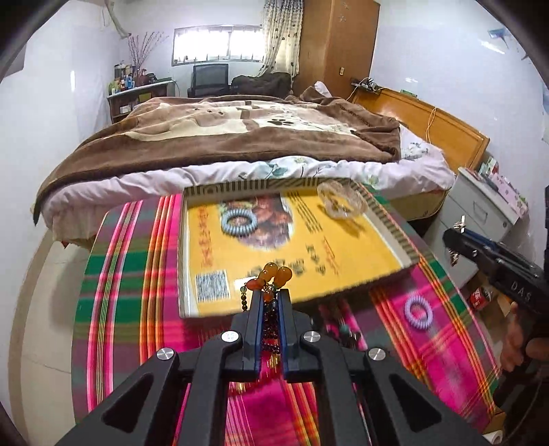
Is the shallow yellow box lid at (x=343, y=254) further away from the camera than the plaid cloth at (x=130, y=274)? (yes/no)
yes
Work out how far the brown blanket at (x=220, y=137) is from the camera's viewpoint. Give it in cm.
Around 71.1 cm.
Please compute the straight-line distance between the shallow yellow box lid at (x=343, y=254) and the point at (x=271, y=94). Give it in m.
They're about 2.292 m apart.
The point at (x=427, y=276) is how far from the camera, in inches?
Roughly 11.1 in.
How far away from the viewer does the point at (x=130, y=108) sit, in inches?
It's 62.6 in away.
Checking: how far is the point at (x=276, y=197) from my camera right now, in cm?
Close to 37.6 cm.
